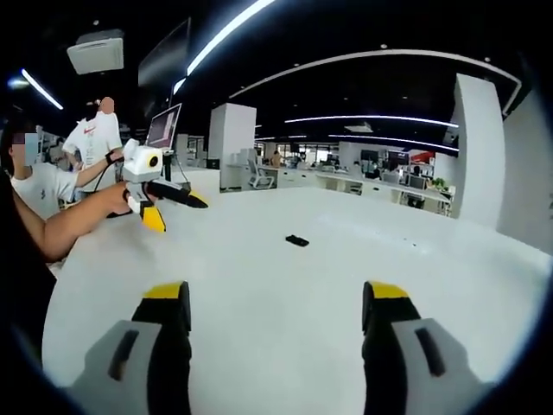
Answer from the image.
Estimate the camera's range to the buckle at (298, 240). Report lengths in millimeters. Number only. 332
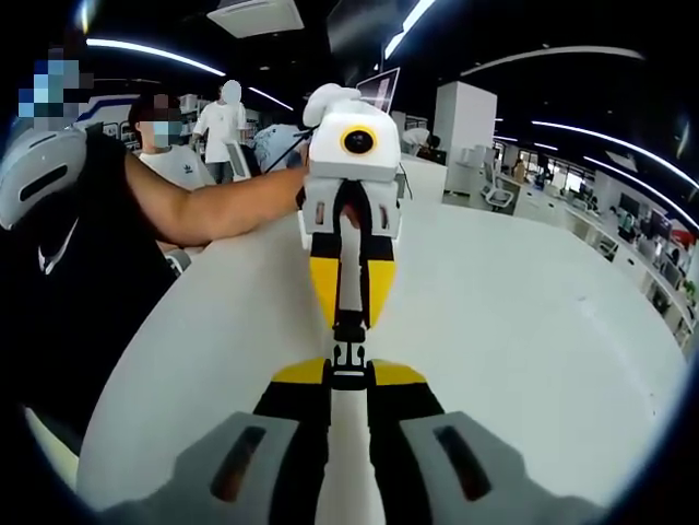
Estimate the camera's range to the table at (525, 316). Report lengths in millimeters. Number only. 209
